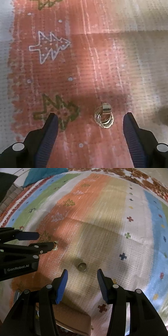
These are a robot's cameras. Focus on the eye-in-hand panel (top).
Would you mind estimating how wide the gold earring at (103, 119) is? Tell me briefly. Just about 18 mm.
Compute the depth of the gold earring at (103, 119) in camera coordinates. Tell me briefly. About 143 mm.
